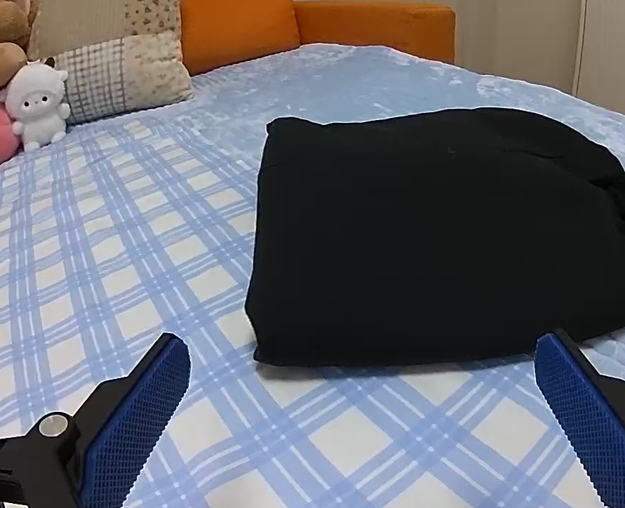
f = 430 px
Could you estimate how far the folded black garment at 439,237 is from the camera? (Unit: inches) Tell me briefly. Estimated at 9.1 inches.
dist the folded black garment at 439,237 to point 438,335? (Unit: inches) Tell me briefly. Approximately 2.2 inches.
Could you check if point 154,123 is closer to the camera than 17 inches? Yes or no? No
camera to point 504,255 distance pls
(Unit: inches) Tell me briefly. About 8.7 inches from the camera.
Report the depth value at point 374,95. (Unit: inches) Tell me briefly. Around 24.8 inches.
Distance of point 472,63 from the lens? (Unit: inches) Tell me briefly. Its depth is about 82.2 inches.
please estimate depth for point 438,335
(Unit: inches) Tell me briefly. Roughly 8.2 inches.
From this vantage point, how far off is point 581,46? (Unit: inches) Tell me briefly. I'd say 51.8 inches.
